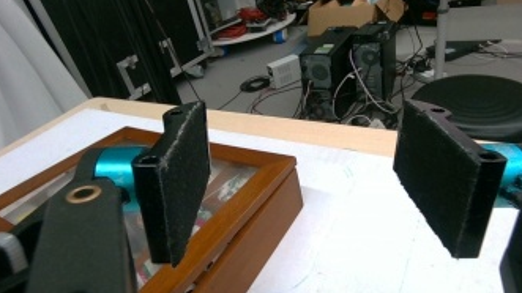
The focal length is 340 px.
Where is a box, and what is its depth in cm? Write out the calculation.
Location: (339, 10)
Edge pixels: (308, 17), (403, 1)
Size in pixels = √((403 - 308)² + (17 - 1)²) = 96 px
Real size ≈ 68.7 cm
Depth = focal length · real size / size in pixels = 340 · 68.7 / 96 = 243.3 cm
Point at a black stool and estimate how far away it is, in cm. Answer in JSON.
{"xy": [500, 111], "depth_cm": 80.2}
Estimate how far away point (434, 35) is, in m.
2.365
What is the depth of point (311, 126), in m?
0.508
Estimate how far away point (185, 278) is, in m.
0.234
